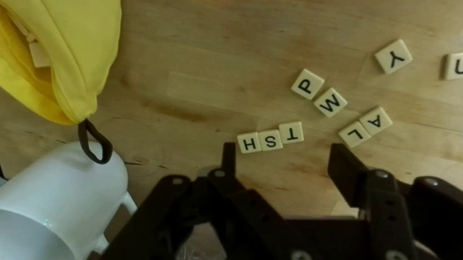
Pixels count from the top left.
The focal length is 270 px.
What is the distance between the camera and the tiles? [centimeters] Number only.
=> 23.3
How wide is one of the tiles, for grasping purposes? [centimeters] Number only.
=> 1.8
